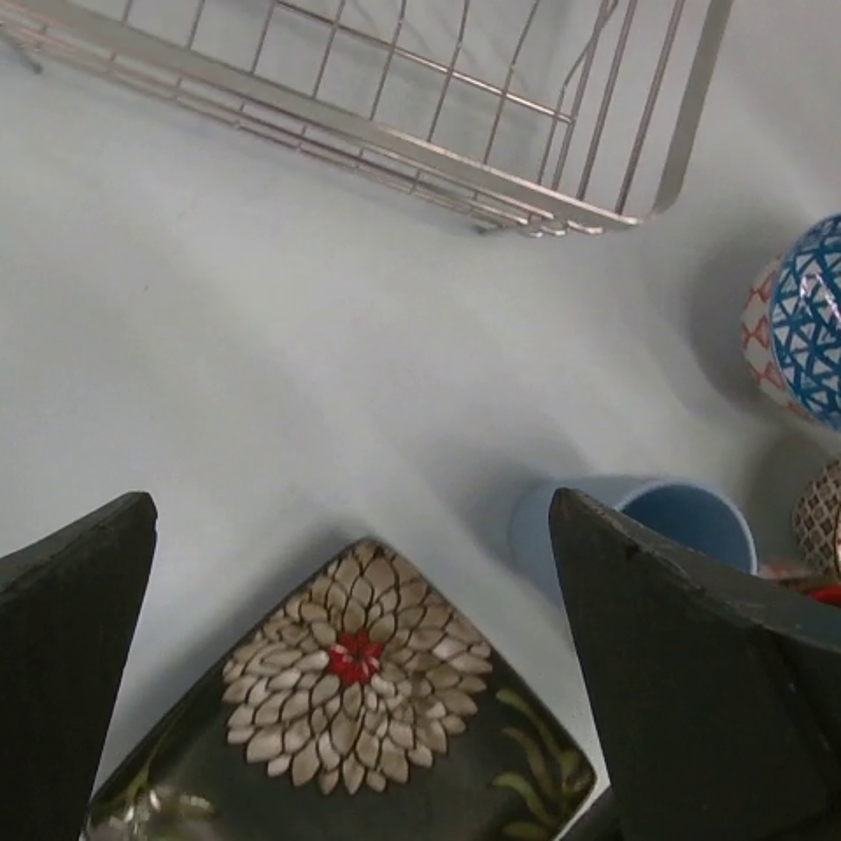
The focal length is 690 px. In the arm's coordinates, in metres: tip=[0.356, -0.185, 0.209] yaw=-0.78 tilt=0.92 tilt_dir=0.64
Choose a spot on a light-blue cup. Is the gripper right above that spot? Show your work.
Light-blue cup: pixel (680, 508)
Where the gripper would land: (278, 471)
Error right in the picture ≈ 0.168 m
Error up in the picture ≈ -0.015 m
Picture right, in the arm's axes = (cos(yaw), sin(yaw)) = (cos(-0.78), sin(-0.78)) = (0.711, -0.703)
Picture up, in the arm's axes = (-sin(yaw), cos(yaw)) = (0.703, 0.711)
Move = error right · picture right + error up · picture up = 0.168 · (0.711, -0.703) + (-0.015) · (0.703, 0.711) = (0.109, -0.129) m
Target = tip + move = (0.356, -0.185) + (0.109, -0.129) = (0.465, -0.314) m
Length of the move = √(0.109² + (-0.129)²) = 0.169 m
Lined up (within 0.02 m)? 0.169 ≥ 0.02, so no
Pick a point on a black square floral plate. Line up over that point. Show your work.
Black square floral plate: pixel (365, 717)
Where the gripper would land: (278, 471)
Error right in the picture ≈ 0.043 m
Error up in the picture ≈ -0.125 m
Picture right, in the arm's axes = (cos(yaw), sin(yaw)) = (cos(-0.78), sin(-0.78)) = (0.711, -0.703)
Picture up, in the arm's axes = (-sin(yaw), cos(yaw)) = (0.703, 0.711)
Move = error right · picture right + error up · picture up = 0.043 · (0.711, -0.703) + (-0.125) · (0.703, 0.711) = (-0.057, -0.119) m
Target = tip + move = (0.356, -0.185) + (-0.057, -0.119) = (0.299, -0.304) m
Length of the move = √((-0.057)² + (-0.119)²) = 0.132 m
Lined up to begin with (within 0.02 m)? 0.132 ≥ 0.02, so no
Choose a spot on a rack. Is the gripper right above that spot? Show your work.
Rack: pixel (540, 118)
Where the gripper would land: (278, 471)
Error right in the picture ≈ 0.141 m
Error up in the picture ≈ 0.190 m
Picture right, in the arm's axes = (cos(yaw), sin(yaw)) = (cos(-0.78), sin(-0.78)) = (0.711, -0.703)
Picture up, in the arm's axes = (-sin(yaw), cos(yaw)) = (0.703, 0.711)
Move = error right · picture right + error up · picture up = 0.141 · (0.711, -0.703) + 0.190 · (0.703, 0.711) = (0.234, 0.036) m
Target = tip + move = (0.356, -0.185) + (0.234, 0.036) = (0.590, -0.149) m
Length of the move = √(0.234² + 0.036²) = 0.237 m
Lined up (within 0.02 m)? 0.237 ≥ 0.02, so no
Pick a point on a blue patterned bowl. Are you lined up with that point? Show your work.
Blue patterned bowl: pixel (840, 302)
Where the gripper would land: (278, 471)
Error right in the picture ≈ 0.323 m
Error up in the picture ≈ 0.094 m
Picture right, in the arm's axes = (cos(yaw), sin(yaw)) = (cos(-0.78), sin(-0.78)) = (0.711, -0.703)
Picture up, in the arm's axes = (-sin(yaw), cos(yaw)) = (0.703, 0.711)
Move = error right · picture right + error up · picture up = 0.323 · (0.711, -0.703) + 0.094 · (0.703, 0.711) = (0.296, -0.160) m
Target = tip + move = (0.356, -0.185) + (0.296, -0.160) = (0.652, -0.345) m
Length of the move = √(0.296² + (-0.160)²) = 0.336 m
Lined up (within 0.02 m)? 0.336 ≥ 0.02, so no
